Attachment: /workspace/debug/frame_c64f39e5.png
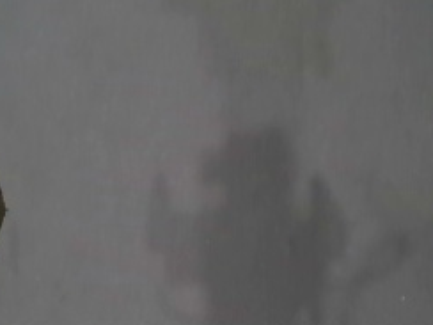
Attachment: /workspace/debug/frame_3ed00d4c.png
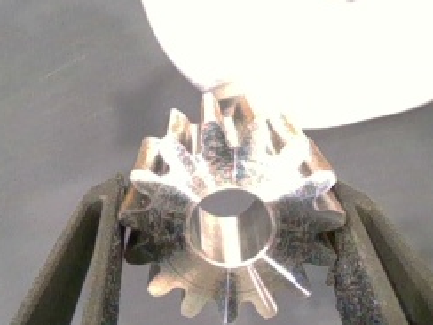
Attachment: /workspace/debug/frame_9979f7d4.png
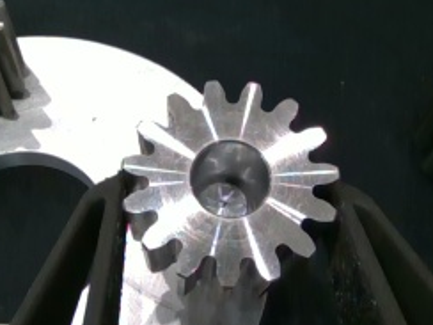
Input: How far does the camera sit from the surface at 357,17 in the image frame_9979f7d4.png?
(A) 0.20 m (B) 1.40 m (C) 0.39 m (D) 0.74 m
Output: (A)
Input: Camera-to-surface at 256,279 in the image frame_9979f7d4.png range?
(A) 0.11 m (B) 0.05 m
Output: (A)
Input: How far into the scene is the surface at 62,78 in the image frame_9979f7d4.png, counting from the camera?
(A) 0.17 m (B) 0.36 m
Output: (A)
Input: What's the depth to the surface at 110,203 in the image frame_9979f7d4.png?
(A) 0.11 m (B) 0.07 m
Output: (A)
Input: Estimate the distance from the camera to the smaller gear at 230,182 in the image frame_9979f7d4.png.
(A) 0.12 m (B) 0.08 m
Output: (A)
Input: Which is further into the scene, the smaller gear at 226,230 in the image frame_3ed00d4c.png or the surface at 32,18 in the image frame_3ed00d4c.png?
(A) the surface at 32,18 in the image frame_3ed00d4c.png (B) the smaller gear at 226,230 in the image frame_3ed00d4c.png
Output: (A)
